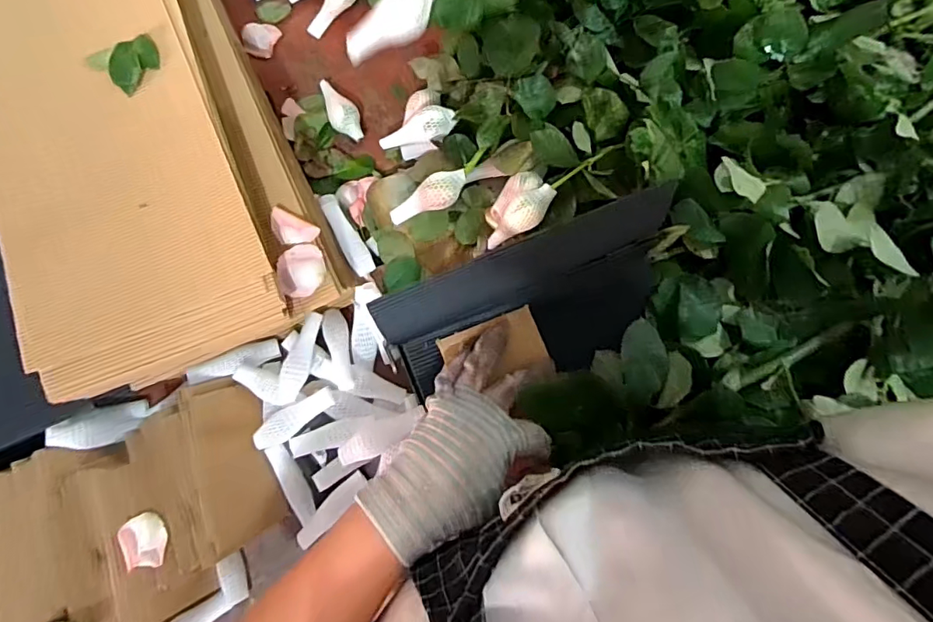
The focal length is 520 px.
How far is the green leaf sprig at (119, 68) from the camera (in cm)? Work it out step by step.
Opposite edges: (108, 77), (150, 35)
Actual size ~ 5.6 cm
Apparent size = sqrt((150 - 108)**2 + (77 - 35)**2) = 59 px
Depth = focal length * actual size / apparent size = 520 * 5.6 / 59 = 49.4 cm
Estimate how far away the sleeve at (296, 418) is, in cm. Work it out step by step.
Opposite edges: (255, 447), (330, 388)
Actual size ~ 9.3 cm
Apparent size = sqrt((330 - 255)**2 + (447 - 388)**2) = 95 px
Depth = focal length * actual size / apparent size = 520 * 9.3 / 95 = 50.9 cm
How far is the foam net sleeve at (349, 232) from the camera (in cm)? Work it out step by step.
Opposite edges: (320, 195), (368, 278)
Actual size ~ 10.2 cm
Apparent size = sqrt((368 - 320)**2 + (278 - 195)**2) = 96 px
Depth = focal length * actual size / apparent size = 520 * 10.2 / 96 = 55.2 cm
